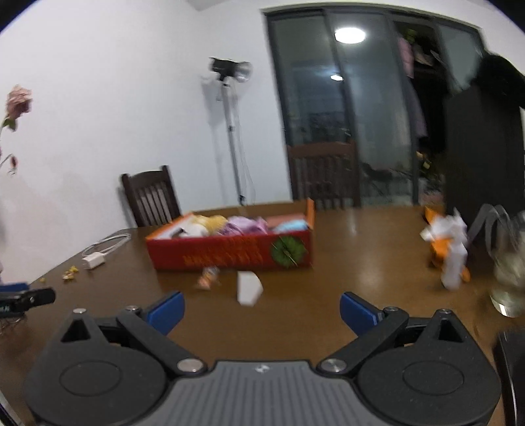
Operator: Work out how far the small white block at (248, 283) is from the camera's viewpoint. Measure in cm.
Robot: 33.5 cm.
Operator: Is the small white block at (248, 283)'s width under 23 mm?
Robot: No.
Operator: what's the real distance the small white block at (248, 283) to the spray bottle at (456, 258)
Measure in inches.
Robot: 11.7 in.
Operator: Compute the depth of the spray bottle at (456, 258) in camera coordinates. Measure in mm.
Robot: 255 mm.
